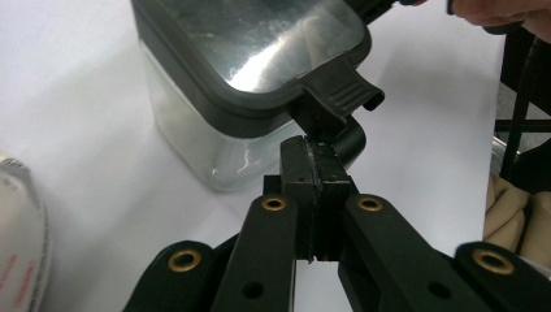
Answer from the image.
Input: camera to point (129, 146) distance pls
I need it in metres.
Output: 0.156 metres
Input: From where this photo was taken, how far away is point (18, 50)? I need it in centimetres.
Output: 16.3 centimetres
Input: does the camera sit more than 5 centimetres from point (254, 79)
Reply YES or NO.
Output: YES
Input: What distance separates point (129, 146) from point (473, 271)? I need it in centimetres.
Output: 16.0 centimetres
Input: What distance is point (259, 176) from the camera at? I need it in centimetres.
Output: 16.7 centimetres
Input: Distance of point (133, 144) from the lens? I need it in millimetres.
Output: 157 millimetres
